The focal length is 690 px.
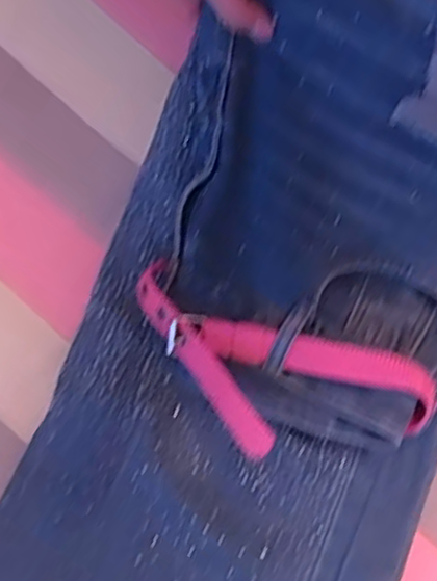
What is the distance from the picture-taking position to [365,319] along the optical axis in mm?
504

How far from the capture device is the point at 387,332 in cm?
50.0

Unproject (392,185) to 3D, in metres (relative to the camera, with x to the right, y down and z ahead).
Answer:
(0.126, -0.075, 0.502)

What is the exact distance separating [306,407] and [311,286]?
8.9 cm

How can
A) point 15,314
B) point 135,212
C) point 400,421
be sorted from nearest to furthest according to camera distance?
point 400,421 → point 135,212 → point 15,314

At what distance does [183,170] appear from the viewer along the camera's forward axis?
0.55 meters

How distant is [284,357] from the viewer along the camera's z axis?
0.49m

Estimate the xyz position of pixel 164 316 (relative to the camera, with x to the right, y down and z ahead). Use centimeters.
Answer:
(-3.8, 1.9, 50.6)

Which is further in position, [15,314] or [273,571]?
[15,314]

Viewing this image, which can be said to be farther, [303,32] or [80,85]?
[80,85]

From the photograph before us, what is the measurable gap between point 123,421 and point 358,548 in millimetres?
205

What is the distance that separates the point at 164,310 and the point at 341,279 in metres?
0.13

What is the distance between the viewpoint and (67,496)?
51.8 centimetres

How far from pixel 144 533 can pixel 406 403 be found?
0.22m

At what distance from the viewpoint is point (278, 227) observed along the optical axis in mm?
518

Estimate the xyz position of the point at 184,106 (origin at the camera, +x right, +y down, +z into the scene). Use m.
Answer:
(-0.024, -0.135, 0.532)

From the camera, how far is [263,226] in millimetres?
518

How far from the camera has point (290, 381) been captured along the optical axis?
49.5 centimetres

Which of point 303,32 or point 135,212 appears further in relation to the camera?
point 135,212

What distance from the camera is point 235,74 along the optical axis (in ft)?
1.65

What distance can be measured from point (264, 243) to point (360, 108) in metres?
0.12

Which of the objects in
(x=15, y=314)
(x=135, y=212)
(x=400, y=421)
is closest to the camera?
(x=400, y=421)

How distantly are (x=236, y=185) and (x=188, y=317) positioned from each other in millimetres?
103
